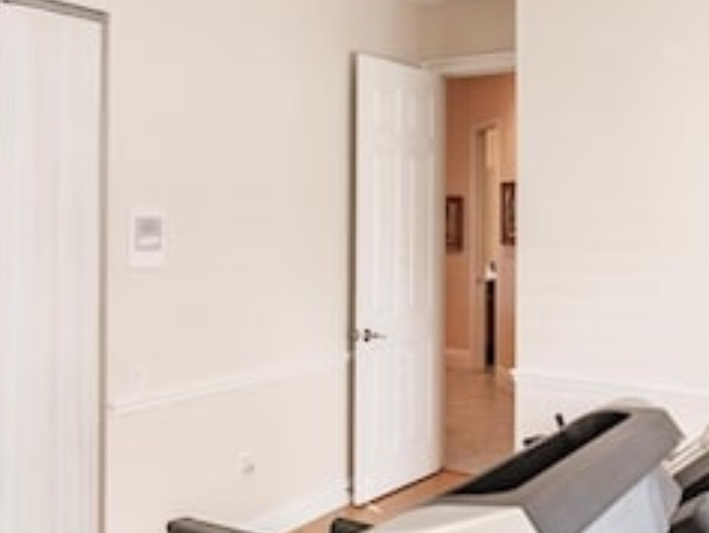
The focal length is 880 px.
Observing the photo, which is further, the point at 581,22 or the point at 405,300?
the point at 405,300

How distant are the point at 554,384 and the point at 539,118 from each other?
1.19 meters

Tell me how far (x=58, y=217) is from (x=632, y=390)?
238 cm

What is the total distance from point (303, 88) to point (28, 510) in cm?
218

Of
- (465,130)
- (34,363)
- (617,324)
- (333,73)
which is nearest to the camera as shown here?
(34,363)

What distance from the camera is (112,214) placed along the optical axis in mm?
3346

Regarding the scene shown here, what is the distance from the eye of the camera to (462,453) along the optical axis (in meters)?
5.56

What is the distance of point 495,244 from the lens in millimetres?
8897

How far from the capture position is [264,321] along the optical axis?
4071 mm

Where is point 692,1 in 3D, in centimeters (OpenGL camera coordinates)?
(138, 108, -345)

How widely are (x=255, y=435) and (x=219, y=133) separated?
4.51ft

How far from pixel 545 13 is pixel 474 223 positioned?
4.80m

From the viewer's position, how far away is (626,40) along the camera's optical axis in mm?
3634

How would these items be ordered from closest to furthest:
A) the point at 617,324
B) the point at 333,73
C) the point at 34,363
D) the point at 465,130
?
the point at 34,363 < the point at 617,324 < the point at 333,73 < the point at 465,130

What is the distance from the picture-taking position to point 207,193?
374 cm

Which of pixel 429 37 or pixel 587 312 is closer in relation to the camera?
pixel 587 312

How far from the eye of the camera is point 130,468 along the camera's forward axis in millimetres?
3480

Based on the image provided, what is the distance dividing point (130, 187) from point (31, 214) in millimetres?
434

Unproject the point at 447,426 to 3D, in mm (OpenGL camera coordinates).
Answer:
(675, -1123, -6283)

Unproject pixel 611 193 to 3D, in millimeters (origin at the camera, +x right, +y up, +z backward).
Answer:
(1111, 321, -3706)

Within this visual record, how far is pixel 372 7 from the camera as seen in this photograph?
4606 millimetres

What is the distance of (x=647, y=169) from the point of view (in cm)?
360

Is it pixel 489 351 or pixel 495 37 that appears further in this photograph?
pixel 489 351
